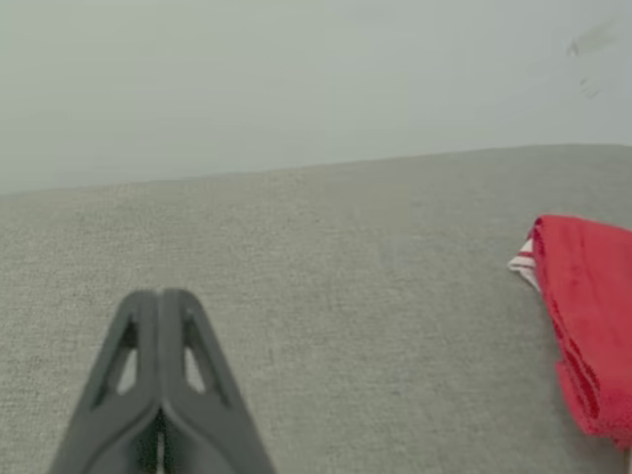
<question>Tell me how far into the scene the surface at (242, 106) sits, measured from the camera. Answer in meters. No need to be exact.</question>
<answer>about 0.66 m</answer>
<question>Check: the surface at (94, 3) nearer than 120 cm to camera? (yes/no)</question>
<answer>yes</answer>
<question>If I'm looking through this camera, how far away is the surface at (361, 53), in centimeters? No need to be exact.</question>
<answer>about 66 cm</answer>
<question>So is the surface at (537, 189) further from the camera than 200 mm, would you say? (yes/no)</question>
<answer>yes</answer>
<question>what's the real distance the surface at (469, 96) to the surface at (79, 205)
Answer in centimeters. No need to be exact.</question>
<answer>about 42 cm</answer>
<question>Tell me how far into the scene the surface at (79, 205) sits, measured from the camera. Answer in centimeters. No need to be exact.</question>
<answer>about 43 cm</answer>
